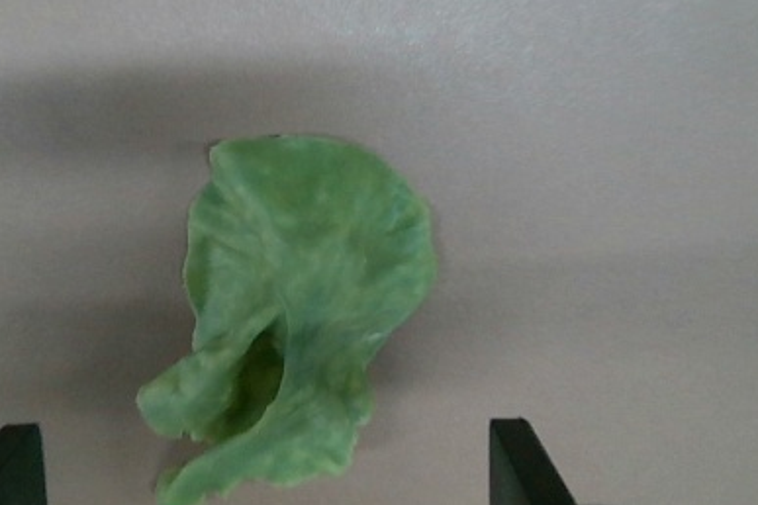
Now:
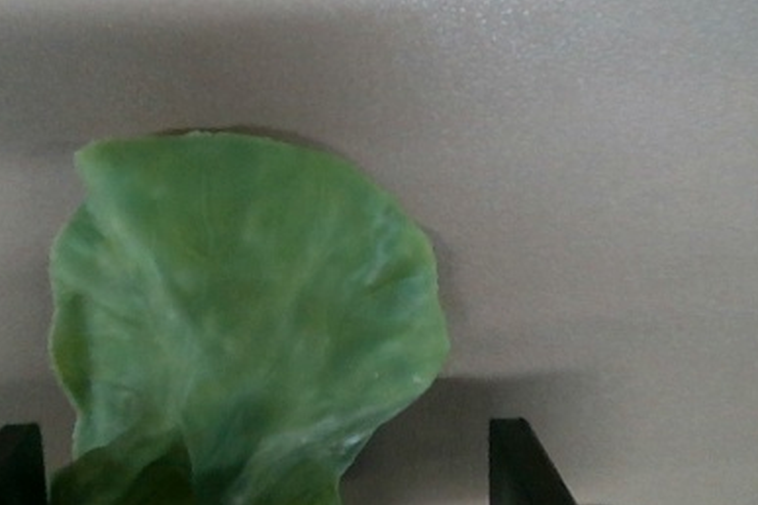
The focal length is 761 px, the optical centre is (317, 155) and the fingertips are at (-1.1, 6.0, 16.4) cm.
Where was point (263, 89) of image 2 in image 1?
[326, 110]
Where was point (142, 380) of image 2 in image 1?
[244, 291]
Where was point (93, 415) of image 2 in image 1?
[205, 321]
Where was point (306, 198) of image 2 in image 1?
[353, 176]
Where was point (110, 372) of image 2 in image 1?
[220, 291]
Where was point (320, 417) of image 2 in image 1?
[360, 308]
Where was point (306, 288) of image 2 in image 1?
[353, 228]
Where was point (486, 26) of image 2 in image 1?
[464, 77]
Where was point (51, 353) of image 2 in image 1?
[184, 277]
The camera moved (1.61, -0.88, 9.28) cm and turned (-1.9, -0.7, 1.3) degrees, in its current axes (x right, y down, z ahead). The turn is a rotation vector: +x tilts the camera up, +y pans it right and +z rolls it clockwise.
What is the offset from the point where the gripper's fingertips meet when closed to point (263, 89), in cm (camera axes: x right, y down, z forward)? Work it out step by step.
Match in image 1: (326, 110)
Lens distortion: small
With the camera's turn undone = (326, 110) rotated by (1.9, 0.7, -1.3) degrees = (334, 84)
Shift in x = 334 - 263 = 71 px
Pixels from centre = 334 - 317 = 17 px
Depth = (focal length × move right - pixels from centre × move ahead) / shift = (761 × 1.61 - 17 × 9.28) / 71 = (1225.21 - 157.76) / 71 = 1067.45 / 71 = 15.0 cm
Right of the camera = (x - centre x) × depth / focal length = (263 - 317) × 15.0 / 761 = -1.1 cm
Down from the camera = (y - centre y) × depth / focal length = (89 - 155) × 15.0 / 761 = -1.3 cm
From the fingertips = (right, down, depth) - fingertips = (-1.1, -1.3, 15.0) - (-1.1, 6.0, 16.4) = (0.0, -7.3, -1.4) cm
If I closed now, would that point be between the fingertips? no
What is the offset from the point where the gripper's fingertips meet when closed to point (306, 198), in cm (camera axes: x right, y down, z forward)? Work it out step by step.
Match in image 1: (353, 176)
Lens distortion: small
With the camera's turn undone = (353, 176) rotated by (1.9, 0.7, -1.3) degrees = (362, 150)
Shift in x = 362 - 306 = 56 px
Pixels from centre = 362 - 317 = 45 px
Depth = (focal length × move right - pixels from centre × move ahead) / shift = (761 × 1.61 - 45 × 9.28) / 56 = (1225.21 - 417.6) / 56 = 807.61 / 56 = 14.4 cm
Right of the camera = (x - centre x) × depth / focal length = (306 - 317) × 14.4 / 761 = -0.2 cm
Down from the camera = (y - centre y) × depth / focal length = (198 - 155) × 14.4 / 761 = 0.8 cm
From the fingertips = (right, down, depth) - fingertips = (-0.2, 0.8, 14.4) - (-1.1, 6.0, 16.4) = (0.9, -5.2, -2.0) cm
If I closed now, would that point be between the fingertips? no
